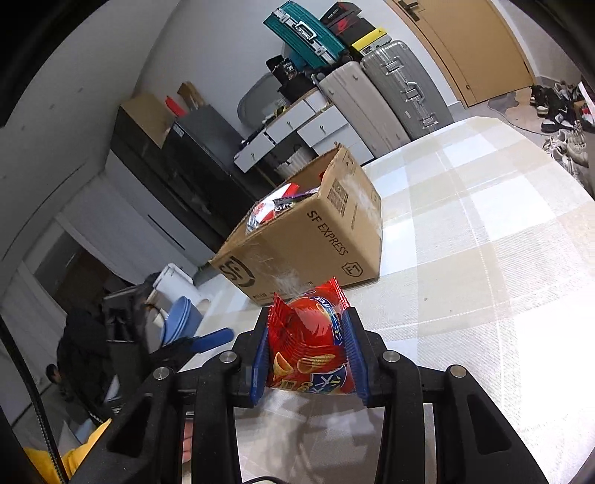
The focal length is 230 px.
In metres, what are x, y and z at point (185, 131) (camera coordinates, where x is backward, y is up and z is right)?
(-1.756, 1.233, -1.193)

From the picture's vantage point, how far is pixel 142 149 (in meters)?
2.110

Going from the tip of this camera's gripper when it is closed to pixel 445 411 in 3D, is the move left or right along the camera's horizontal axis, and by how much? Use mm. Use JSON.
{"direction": "right", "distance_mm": 47}

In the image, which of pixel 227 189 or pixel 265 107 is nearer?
pixel 265 107

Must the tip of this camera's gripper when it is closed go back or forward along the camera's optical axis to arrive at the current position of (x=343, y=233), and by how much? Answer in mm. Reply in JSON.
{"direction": "forward", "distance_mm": 78}

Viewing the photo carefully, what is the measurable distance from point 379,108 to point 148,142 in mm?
2559

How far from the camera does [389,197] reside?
1.107ft

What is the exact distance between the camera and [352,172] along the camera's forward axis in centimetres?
27.1

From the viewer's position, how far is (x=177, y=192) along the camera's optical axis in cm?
255.6

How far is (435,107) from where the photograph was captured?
1.136 meters

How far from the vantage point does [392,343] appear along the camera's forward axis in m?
0.180

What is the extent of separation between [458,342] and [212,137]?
2.491m

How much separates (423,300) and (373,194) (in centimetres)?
17.8

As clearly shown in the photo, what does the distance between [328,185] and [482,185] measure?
0.650ft

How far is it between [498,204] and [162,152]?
113.45 inches

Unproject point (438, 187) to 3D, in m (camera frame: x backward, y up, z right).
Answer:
(-0.268, 0.096, 0.181)

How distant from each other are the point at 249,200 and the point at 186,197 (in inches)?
40.52

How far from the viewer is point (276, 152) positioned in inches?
75.93

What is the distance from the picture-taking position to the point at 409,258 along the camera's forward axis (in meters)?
0.232

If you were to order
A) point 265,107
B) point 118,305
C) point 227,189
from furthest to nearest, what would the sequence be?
point 227,189
point 265,107
point 118,305

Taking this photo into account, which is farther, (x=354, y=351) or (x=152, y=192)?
(x=152, y=192)

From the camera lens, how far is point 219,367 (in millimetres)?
71

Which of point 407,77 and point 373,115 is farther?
point 373,115

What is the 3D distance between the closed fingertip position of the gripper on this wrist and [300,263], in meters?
0.128

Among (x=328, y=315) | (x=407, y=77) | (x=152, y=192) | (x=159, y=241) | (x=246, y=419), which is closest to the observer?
(x=328, y=315)

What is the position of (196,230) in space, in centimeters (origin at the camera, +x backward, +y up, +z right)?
(-302.6, 38.3, -161.5)

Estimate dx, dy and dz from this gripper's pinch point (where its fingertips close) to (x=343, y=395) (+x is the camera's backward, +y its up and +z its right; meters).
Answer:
(-0.044, -0.086, 0.030)
